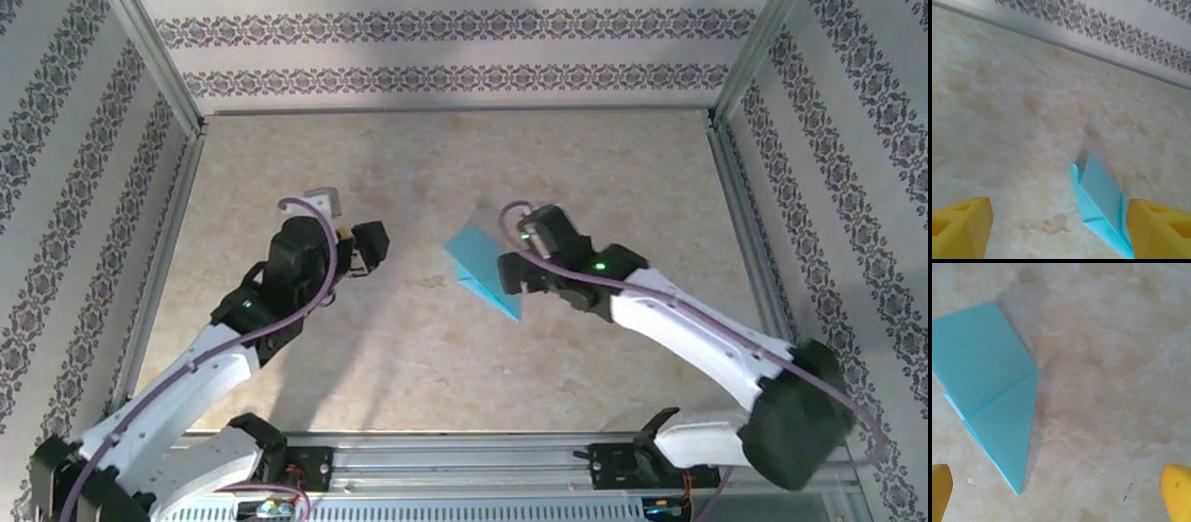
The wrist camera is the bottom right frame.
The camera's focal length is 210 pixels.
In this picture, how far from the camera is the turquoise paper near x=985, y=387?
21.9 cm
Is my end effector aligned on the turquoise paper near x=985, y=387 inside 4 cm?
no
